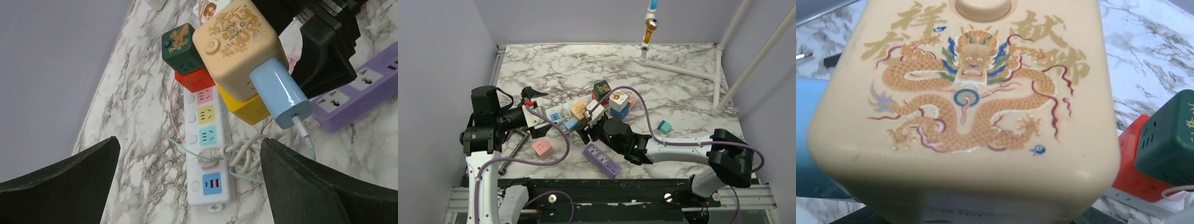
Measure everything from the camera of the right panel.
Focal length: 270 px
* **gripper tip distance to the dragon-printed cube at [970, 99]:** 106 millimeters.
